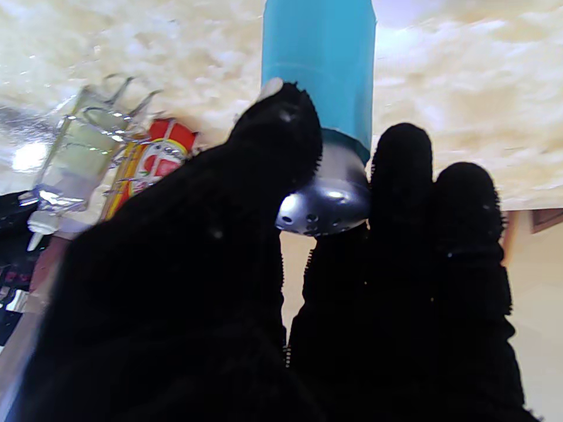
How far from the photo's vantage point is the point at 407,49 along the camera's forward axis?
0.191 metres

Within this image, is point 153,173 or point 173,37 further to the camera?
point 153,173

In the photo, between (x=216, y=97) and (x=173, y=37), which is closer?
(x=173, y=37)

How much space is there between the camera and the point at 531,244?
1.122 ft

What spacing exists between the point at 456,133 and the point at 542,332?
0.231m

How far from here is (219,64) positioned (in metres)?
0.242

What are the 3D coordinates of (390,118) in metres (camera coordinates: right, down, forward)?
(0.089, -0.075, 0.253)

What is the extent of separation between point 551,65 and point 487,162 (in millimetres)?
114

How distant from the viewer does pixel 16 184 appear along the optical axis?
687mm

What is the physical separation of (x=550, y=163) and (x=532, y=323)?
0.560ft

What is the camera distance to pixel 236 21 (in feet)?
0.671

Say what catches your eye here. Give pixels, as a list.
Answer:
- wire rack (100, 116)

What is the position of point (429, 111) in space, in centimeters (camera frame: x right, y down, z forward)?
(11.3, -7.6, 23.6)

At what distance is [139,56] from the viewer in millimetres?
255

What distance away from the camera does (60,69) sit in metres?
0.293

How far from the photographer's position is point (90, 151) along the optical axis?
31.3 centimetres

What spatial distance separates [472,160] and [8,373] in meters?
1.219

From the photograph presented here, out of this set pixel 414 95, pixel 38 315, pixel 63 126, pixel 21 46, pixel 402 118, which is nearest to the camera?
pixel 414 95
